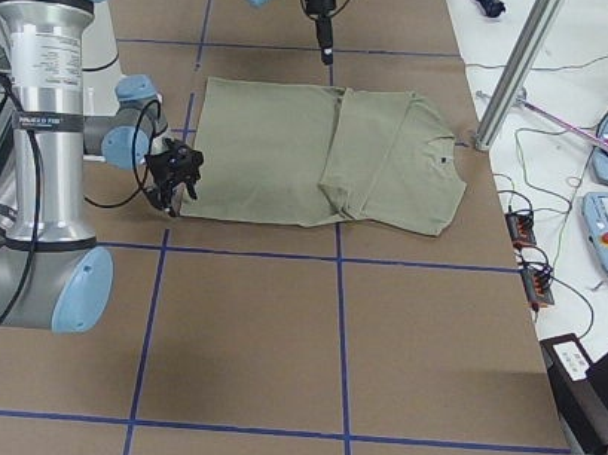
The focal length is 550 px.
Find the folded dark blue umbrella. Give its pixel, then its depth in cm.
(491, 3), 196.8 cm
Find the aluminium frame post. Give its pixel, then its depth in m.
(483, 131), 1.384 m
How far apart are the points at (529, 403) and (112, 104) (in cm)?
113.4
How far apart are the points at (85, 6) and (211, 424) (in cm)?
71.6
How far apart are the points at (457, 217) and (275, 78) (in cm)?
68.3
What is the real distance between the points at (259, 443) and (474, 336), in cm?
49.7
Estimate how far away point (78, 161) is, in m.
0.706
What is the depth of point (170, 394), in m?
1.051
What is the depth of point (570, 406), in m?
1.087
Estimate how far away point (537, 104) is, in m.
1.707
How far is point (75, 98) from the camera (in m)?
0.686
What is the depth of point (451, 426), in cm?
101.8
